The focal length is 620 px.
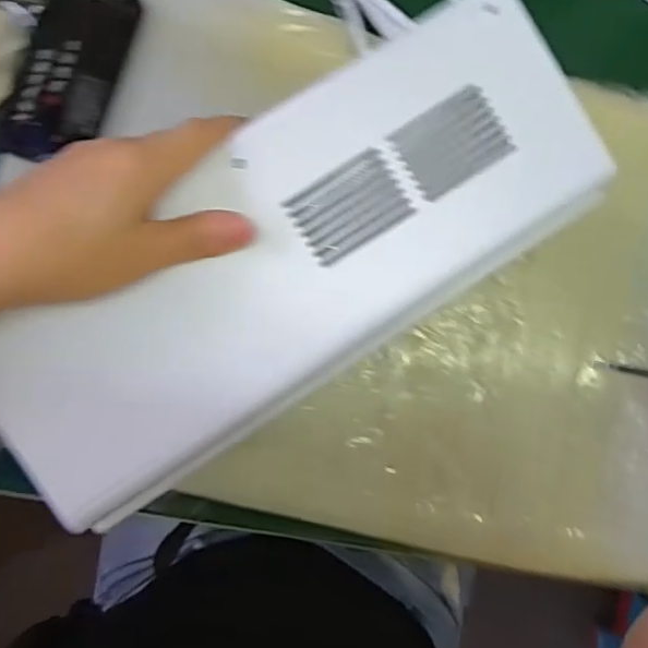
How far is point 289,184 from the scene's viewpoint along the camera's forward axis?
0.320 metres

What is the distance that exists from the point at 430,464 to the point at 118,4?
46.0 centimetres

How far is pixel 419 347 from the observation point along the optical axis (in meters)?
0.527

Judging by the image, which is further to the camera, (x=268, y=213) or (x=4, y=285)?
(x=268, y=213)

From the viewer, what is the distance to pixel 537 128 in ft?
1.105

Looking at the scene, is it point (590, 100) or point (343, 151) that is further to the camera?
point (590, 100)

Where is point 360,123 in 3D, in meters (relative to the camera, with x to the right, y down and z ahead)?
(0.019, -0.106, 0.325)

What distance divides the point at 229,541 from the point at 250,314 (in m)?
0.321

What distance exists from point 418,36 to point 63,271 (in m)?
0.218

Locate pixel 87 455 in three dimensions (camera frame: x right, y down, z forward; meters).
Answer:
(-0.119, 0.066, 0.310)

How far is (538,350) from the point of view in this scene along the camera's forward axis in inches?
21.35

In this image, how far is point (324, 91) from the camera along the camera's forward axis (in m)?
0.323

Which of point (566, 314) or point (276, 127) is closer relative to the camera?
point (276, 127)

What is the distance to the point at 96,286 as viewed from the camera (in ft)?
0.944

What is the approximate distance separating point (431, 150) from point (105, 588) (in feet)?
1.724

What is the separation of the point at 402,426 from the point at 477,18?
318 millimetres

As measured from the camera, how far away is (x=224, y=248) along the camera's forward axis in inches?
12.33

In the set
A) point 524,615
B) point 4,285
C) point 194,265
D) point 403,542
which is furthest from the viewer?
point 524,615

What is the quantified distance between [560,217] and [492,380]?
8.44 inches

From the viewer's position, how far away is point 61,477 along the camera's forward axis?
0.305m

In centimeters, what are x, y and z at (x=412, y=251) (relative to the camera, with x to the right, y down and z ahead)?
(4.7, -3.9, 33.1)

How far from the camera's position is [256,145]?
31.7 centimetres

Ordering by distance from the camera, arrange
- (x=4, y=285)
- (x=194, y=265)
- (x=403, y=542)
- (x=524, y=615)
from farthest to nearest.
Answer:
(x=524, y=615) > (x=403, y=542) > (x=194, y=265) > (x=4, y=285)
